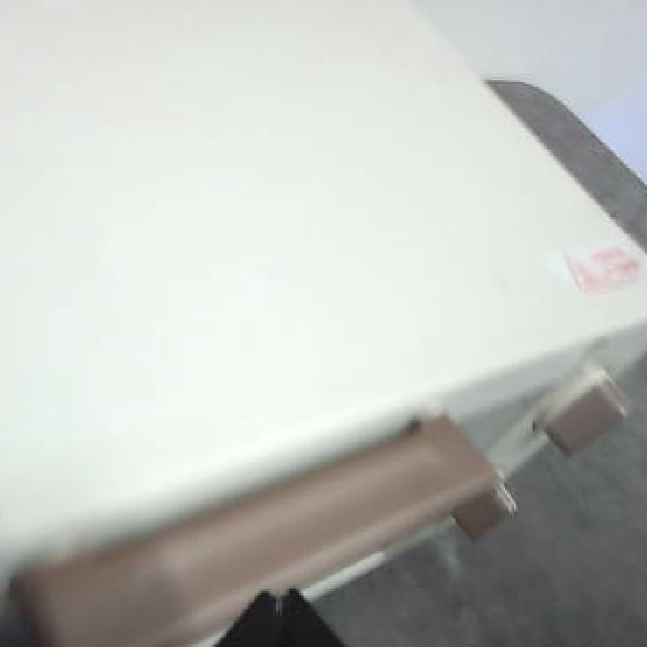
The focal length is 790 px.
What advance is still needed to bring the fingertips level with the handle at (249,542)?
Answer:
2 in
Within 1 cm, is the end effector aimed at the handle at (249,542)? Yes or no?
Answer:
No
